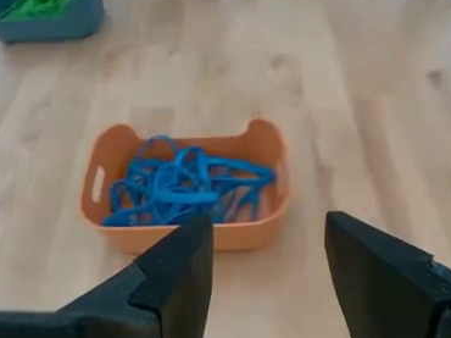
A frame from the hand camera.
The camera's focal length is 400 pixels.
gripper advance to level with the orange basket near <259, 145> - 23.4 centimeters
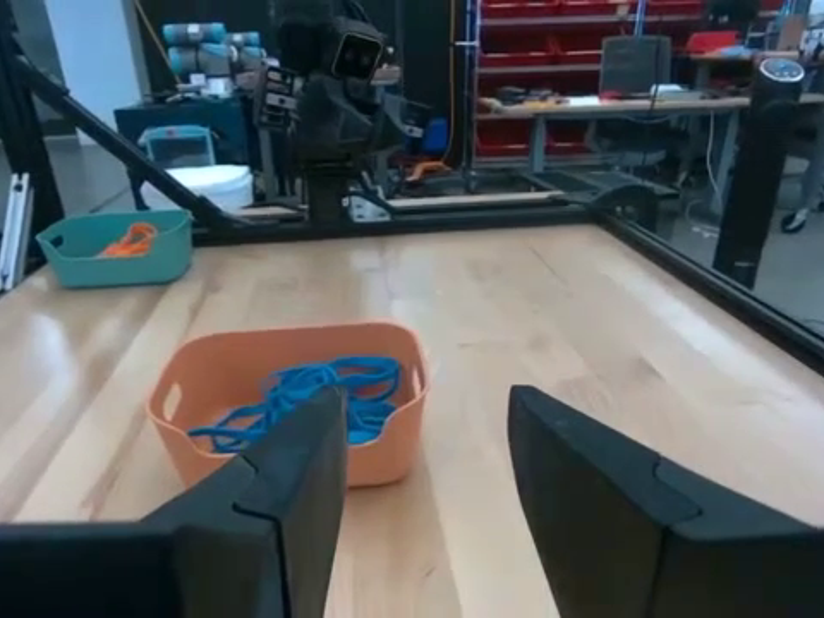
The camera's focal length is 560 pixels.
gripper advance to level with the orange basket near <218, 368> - 23.2 centimeters
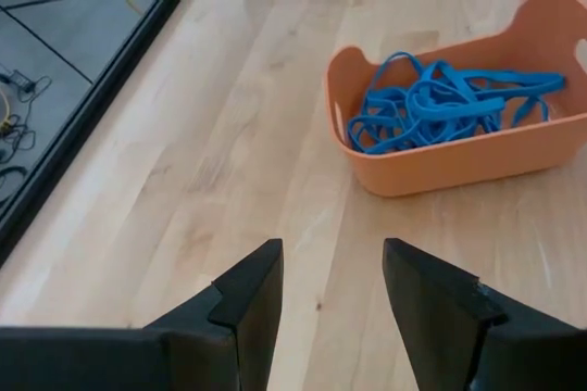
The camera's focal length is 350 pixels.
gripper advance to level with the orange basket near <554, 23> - 14.4 centimeters
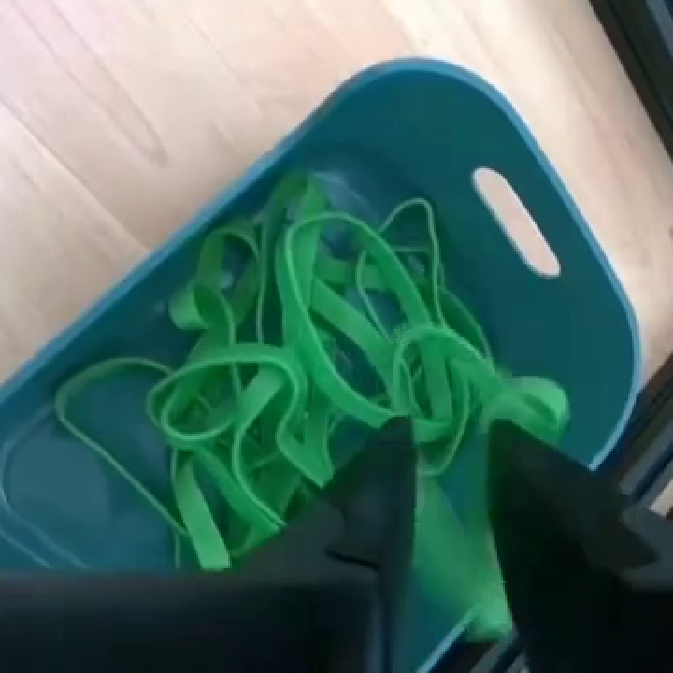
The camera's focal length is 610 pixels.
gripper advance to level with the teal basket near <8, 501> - 2.3 centimeters
